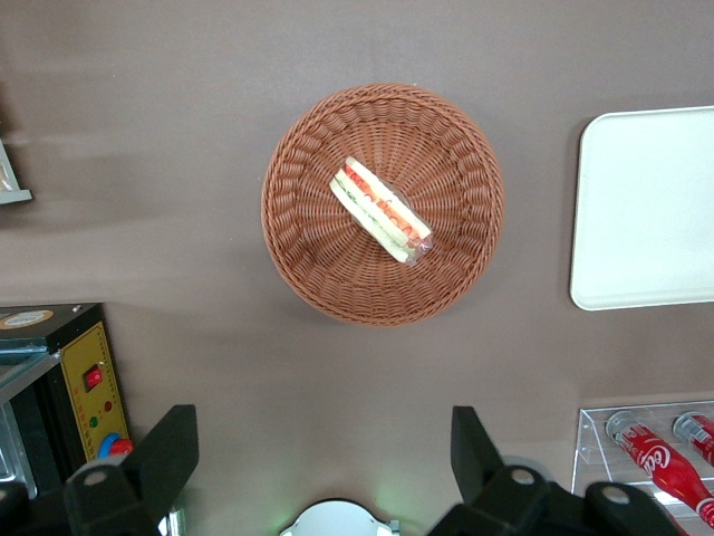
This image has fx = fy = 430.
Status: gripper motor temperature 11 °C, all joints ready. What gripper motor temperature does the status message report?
11 °C
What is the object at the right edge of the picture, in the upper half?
It is a white rectangular tray with rounded corners.
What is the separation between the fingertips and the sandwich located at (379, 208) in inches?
13.7 inches
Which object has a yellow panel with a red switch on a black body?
It is a machine that looks like a small kitchen appliance, only partly in view.
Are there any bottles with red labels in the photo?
Yes, there are.
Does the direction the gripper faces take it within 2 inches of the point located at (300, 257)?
No
